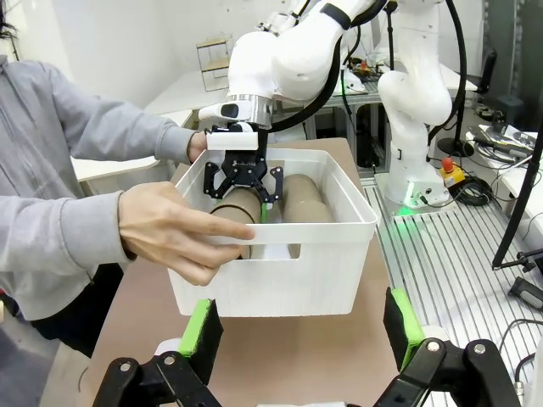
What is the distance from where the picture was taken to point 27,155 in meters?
0.462

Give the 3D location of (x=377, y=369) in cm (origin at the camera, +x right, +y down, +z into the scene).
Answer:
(17.0, 26.0, 43.5)

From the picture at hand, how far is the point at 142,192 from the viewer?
0.288m

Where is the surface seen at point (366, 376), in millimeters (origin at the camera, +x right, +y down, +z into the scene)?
(151, 268, 430)

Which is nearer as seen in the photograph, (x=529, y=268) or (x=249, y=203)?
(x=249, y=203)

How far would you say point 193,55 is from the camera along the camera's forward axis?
317.4 cm

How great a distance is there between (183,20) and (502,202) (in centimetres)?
344.9

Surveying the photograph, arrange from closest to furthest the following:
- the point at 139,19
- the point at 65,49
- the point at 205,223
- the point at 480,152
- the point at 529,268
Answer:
1. the point at 205,223
2. the point at 529,268
3. the point at 480,152
4. the point at 65,49
5. the point at 139,19

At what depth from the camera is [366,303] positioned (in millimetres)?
539

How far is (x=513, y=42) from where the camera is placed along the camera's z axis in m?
2.454

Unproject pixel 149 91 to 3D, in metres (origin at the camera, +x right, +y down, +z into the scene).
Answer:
(-1.128, -1.086, 2.521)

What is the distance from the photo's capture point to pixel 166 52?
2867 millimetres

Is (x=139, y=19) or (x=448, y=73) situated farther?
(x=139, y=19)

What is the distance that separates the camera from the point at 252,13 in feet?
9.554

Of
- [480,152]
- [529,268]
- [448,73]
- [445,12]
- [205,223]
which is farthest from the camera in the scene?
[445,12]

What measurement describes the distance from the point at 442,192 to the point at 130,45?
2.534 m

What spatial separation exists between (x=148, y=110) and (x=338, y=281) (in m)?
2.132

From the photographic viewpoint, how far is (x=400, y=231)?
2.805 ft

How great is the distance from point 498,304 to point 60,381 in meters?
2.089

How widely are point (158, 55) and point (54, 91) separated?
8.492 feet

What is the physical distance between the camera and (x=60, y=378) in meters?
1.308

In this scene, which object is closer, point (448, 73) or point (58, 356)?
point (58, 356)

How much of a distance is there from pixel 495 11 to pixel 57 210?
14.789 ft
